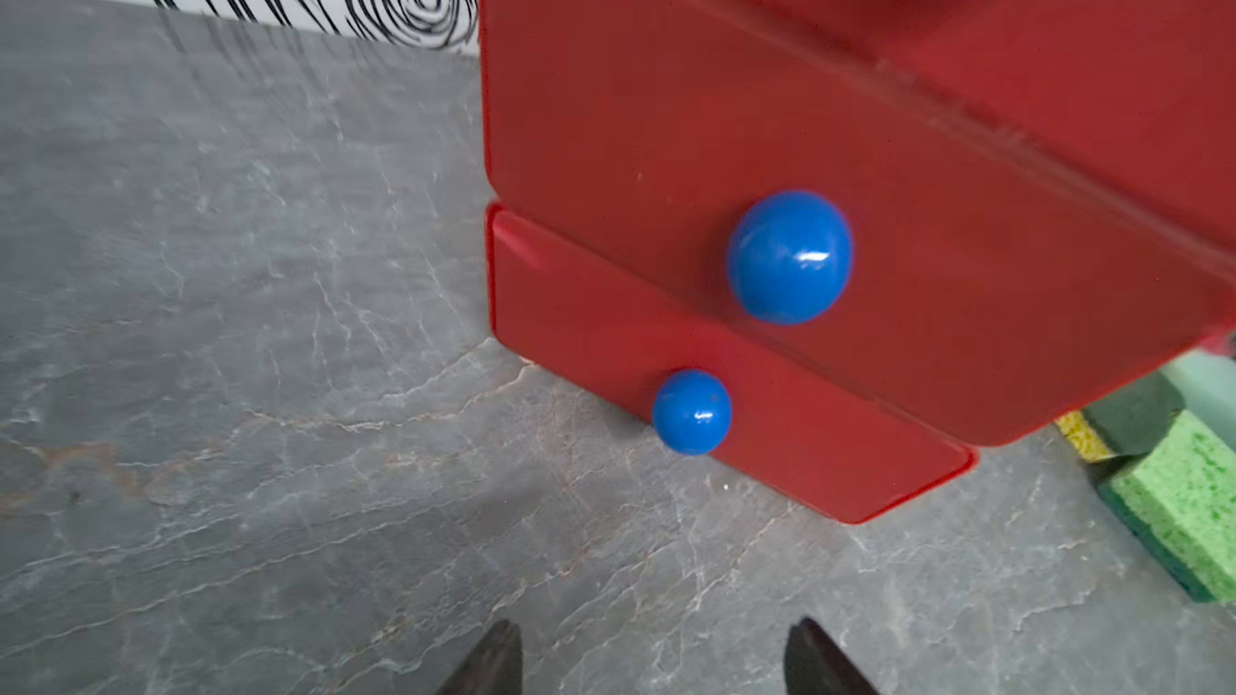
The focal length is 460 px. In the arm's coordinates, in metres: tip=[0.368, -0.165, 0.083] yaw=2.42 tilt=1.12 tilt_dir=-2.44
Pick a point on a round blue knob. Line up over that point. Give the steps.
Round blue knob: at (789, 247)
Where the gripper would land: (584, 675)
Gap right in the image ≈ 0.019 m
Gap up in the image ≈ 0.070 m
Image right, in the arm's axes = (cos(yaw), sin(yaw)) = (cos(2.42), sin(2.42)) = (-0.751, 0.661)
Image up, in the arm's axes = (-sin(yaw), cos(yaw)) = (-0.661, -0.751)
Move = gap right × image right + gap up × image up = 0.019 × (-0.751, 0.661) + 0.070 × (-0.661, -0.751) = (-0.061, -0.040) m
New position = tip + move = (0.368, -0.165) + (-0.061, -0.040) = (0.307, -0.205) m
Length of the move = √((-0.061)² + (-0.040)²) = 0.073 m
Lined up already (within 0.02 m)? 0.073 ≥ 0.02, so no
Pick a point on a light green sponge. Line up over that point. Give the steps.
Light green sponge: at (1195, 503)
Where the gripper would land: (584, 675)
Gap right in the image ≈ 0.339 m
Gap up in the image ≈ 0.084 m
Image right, in the arm's axes = (cos(yaw), sin(yaw)) = (cos(2.42), sin(2.42)) = (-0.751, 0.661)
Image up, in the arm's axes = (-sin(yaw), cos(yaw)) = (-0.661, -0.751)
Move = gap right × image right + gap up × image up = 0.339 × (-0.751, 0.661) + 0.084 × (-0.661, -0.751) = (-0.310, 0.161) m
New position = tip + move = (0.368, -0.165) + (-0.310, 0.161) = (0.058, -0.004) m
Length of the move = √((-0.310)² + 0.161²) = 0.349 m
Lined up already (within 0.02 m)? 0.349 ≥ 0.02, so no
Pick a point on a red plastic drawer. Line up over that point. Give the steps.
Red plastic drawer: at (666, 108)
Where the gripper would land: (584, 675)
Gap right in the image ≈ -0.012 m, ignoring height (the point only appears right of the landing spot because of the viewpoint)
Gap up in the image ≈ 0.099 m
Image right, in the arm's axes = (cos(yaw), sin(yaw)) = (cos(2.42), sin(2.42)) = (-0.751, 0.661)
Image up, in the arm's axes = (-sin(yaw), cos(yaw)) = (-0.661, -0.751)
Move = gap right × image right + gap up × image up = -0.012 × (-0.751, 0.661) + 0.099 × (-0.661, -0.751) = (-0.056, -0.082) m
New position = tip + move = (0.368, -0.165) + (-0.056, -0.082) = (0.312, -0.247) m
Length of the move = √((-0.056)² + (-0.082)²) = 0.099 m
Lined up already (within 0.02 m)? 0.099 ≥ 0.02, so no
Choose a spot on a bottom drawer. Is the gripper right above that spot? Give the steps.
Bottom drawer: at (580, 315)
Where the gripper would land: (584, 675)
Gap right in the image ≈ -0.019 m
Gap up in the image ≈ 0.107 m
Image right, in the arm's axes = (cos(yaw), sin(yaw)) = (cos(2.42), sin(2.42)) = (-0.751, 0.661)
Image up, in the arm's axes = (-sin(yaw), cos(yaw)) = (-0.661, -0.751)
Move = gap right × image right + gap up × image up = -0.019 × (-0.751, 0.661) + 0.107 × (-0.661, -0.751) = (-0.056, -0.093) m
New position = tip + move = (0.368, -0.165) + (-0.056, -0.093) = (0.312, -0.258) m
Length of the move = √((-0.056)² + (-0.093)²) = 0.109 m
Lined up (within 0.02 m)? 0.109 ≥ 0.02, so no
